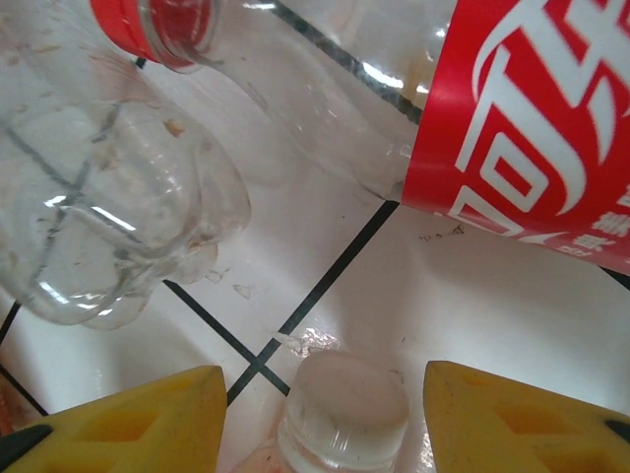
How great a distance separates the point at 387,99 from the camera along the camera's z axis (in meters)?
0.065

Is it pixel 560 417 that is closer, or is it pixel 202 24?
pixel 560 417

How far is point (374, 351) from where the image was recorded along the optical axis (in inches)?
5.06

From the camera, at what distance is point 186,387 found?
0.252 feet

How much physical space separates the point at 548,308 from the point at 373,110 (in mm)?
83

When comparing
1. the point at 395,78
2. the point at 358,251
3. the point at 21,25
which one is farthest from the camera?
the point at 358,251

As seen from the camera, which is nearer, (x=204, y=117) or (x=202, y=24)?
(x=202, y=24)

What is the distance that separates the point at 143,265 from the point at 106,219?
1.4 cm

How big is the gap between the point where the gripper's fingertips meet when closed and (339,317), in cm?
3.9

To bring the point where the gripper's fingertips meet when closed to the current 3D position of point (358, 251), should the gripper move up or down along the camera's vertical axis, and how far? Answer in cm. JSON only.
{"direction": "up", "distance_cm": 3.1}

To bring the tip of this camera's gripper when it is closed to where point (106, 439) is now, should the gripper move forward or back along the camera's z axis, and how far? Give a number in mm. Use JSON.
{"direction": "back", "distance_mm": 29}

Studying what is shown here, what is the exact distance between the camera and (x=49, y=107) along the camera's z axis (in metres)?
0.082

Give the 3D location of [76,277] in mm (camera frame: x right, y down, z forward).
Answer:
(-51, 8, 83)

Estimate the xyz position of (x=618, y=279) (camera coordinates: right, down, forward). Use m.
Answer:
(0.083, 0.011, 0.105)

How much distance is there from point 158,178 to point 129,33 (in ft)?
0.122

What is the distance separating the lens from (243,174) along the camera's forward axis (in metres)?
0.132

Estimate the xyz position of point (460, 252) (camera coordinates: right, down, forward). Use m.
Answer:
(0.043, 0.004, 0.116)

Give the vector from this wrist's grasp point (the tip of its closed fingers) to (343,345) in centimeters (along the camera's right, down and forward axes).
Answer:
(0.8, 0.1, 3.8)

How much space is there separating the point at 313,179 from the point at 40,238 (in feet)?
0.245

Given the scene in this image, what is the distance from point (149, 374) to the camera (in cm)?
15.8

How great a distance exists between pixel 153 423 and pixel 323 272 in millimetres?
74

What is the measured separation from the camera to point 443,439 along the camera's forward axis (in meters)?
0.080

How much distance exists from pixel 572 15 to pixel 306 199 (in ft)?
0.287

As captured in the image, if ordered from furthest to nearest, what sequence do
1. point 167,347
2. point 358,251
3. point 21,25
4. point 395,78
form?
point 167,347
point 358,251
point 21,25
point 395,78

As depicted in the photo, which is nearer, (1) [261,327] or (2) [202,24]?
(2) [202,24]

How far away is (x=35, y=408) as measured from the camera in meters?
0.181

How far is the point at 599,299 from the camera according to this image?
10.7cm
